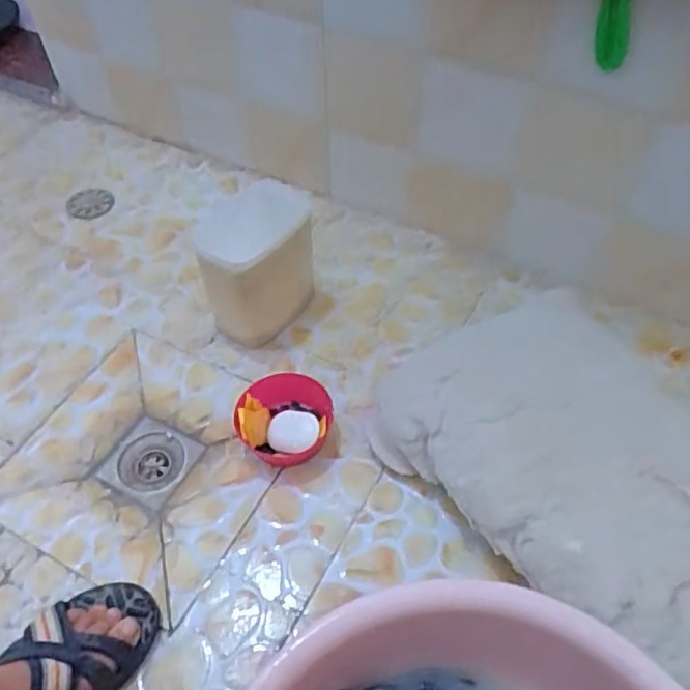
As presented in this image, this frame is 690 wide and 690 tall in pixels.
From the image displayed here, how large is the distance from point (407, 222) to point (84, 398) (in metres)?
0.541

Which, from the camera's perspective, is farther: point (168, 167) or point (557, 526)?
point (168, 167)

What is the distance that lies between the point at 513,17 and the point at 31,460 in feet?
2.505

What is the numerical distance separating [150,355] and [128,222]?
279 mm

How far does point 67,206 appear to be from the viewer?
40.16 inches

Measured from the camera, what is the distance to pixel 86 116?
117.2 centimetres

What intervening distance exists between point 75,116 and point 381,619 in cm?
106.2

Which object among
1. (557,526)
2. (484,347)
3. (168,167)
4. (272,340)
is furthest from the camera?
(168,167)

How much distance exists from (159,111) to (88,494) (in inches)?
27.78

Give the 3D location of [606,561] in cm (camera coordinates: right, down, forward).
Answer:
(24.6, 20.3, 59.4)

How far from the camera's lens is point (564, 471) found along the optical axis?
0.638m

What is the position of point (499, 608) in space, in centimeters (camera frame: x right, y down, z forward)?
(12.3, 20.9, 49.9)

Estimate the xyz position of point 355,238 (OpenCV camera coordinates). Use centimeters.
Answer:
(1.7, -16.7, 99.3)

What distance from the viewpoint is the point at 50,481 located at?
745 millimetres

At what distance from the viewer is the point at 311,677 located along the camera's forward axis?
0.499 metres

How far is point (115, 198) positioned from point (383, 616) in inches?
31.56

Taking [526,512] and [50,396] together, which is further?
[50,396]

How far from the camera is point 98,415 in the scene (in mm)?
805

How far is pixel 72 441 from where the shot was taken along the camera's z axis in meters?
0.782

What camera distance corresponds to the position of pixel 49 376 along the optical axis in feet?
2.727

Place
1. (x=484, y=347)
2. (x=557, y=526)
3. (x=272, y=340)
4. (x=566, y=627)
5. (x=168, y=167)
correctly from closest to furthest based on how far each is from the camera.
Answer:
1. (x=566, y=627)
2. (x=557, y=526)
3. (x=484, y=347)
4. (x=272, y=340)
5. (x=168, y=167)

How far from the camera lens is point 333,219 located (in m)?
1.019

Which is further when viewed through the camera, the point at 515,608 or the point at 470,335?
the point at 470,335
